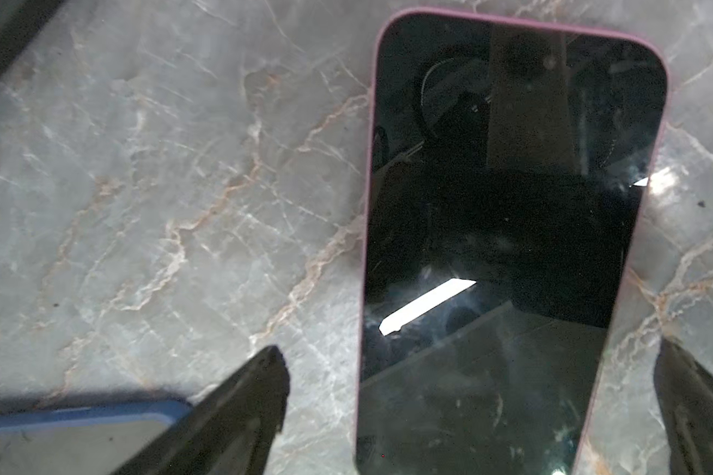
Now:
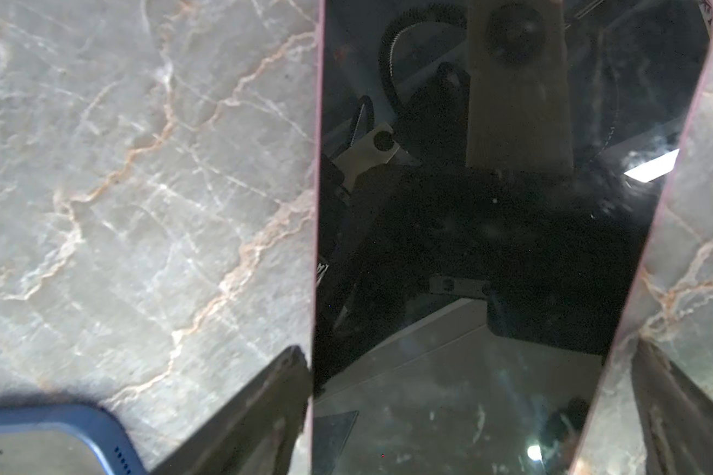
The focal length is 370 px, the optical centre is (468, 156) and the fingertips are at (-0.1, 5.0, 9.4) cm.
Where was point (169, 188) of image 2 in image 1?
[254, 217]
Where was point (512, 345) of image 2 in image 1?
[527, 340]
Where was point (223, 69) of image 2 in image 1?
[298, 125]
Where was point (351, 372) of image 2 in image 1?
[391, 365]
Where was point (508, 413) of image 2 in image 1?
[523, 400]
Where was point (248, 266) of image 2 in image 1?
[311, 278]
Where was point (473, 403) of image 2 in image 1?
[493, 391]
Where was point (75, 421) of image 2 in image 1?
[170, 412]
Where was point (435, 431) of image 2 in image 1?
[461, 417]
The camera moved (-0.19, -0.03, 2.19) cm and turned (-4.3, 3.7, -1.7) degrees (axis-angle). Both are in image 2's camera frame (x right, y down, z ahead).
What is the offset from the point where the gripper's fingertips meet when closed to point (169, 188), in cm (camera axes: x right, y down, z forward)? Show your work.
Same point in image 1: (254, 217)
Lens distortion: small
With the camera's turn undone = (254, 217) rotated by (4.3, -3.7, 1.7) degrees = (222, 184)
Shift in x = 222 − 169 = 53 px
Pixels from centre = 222 − 468 = -246 px
Depth = (focal length × move right − pixels from centre × move ahead) / shift = (370 × (-0.19) − (-246) × 2.19) / 53 = (-70.3 − (-538.74)) / 53 = 468.44 / 53 = 8.8 cm
Right of the camera = (x − centre x) × depth / focal length = (169 − 468) × 8.8 / 370 = -7.1 cm
Down from the camera = (y − centre y) × depth / focal length = (188 − 156) × 8.8 / 370 = 0.8 cm
Offset = (right, down, depth) − fingertips = (-7.1, 0.8, 8.8) − (-0.1, 5.0, 9.4) = (-7.0, -4.2, -0.6) cm
Is that point where the fingertips would close? no
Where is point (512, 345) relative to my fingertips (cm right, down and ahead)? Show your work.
Same point in image 1: (527, 340)
Lens distortion: small
With the camera's turn undone = (527, 340) rotated by (4.3, -3.7, 1.7) degrees = (496, 307)
Shift in y = 307 − 345 = -38 px
Pixels from centre = 307 − 156 = 151 px
Depth = (focal length × move down − pixels from centre × move ahead) / shift = (370 × (-0.03) − 151 × 2.19) / (-38) = (-11.1 − 330.69) / (-38) = -341.79 / (-38) = 9.0 cm
Right of the camera ≈ 1.1 cm
Down from the camera ≈ 4.3 cm
Offset = (right, down, depth) − fingertips = (1.1, 4.3, 9.0) − (-0.1, 5.0, 9.4) = (1.2, -0.7, -0.4) cm
Is that point where the fingertips would close? yes
